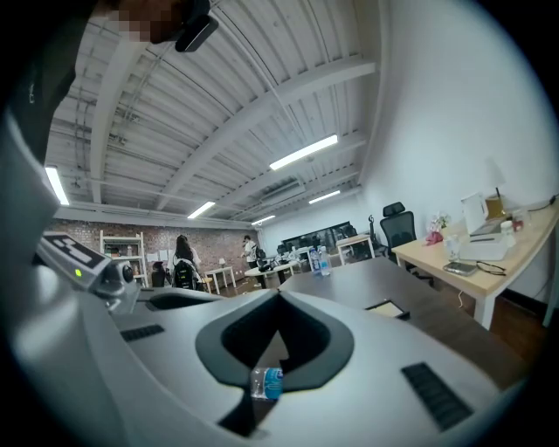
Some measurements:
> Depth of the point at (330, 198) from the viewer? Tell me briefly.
It's 4.45m away.
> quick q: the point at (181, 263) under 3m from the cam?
Yes.
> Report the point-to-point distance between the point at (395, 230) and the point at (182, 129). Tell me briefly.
About 3.51m.
